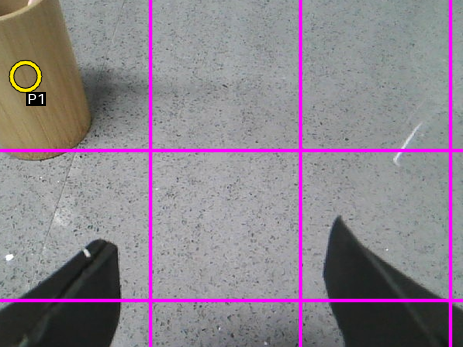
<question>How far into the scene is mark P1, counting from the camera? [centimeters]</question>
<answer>24.8 centimetres</answer>
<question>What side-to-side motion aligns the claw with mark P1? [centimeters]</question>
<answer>Left: 12.5 centimetres</answer>
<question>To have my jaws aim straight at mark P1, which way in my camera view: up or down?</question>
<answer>Up</answer>
